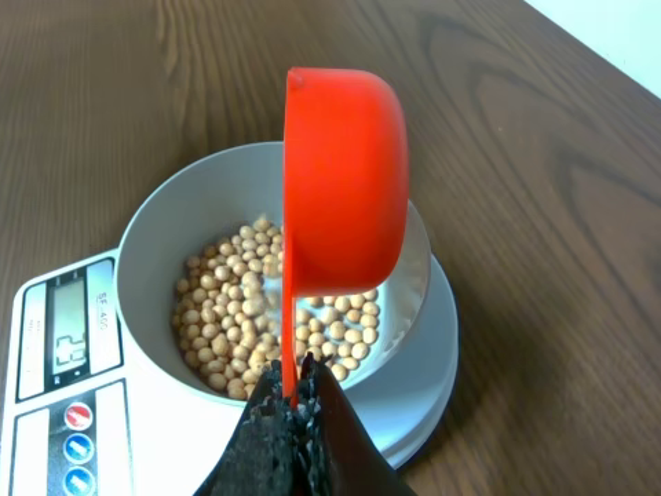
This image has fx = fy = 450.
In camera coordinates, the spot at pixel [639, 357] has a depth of 24 centimetres.
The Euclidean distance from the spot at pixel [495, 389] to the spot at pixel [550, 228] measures 11 centimetres.
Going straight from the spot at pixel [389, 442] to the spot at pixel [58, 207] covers 26 centimetres.
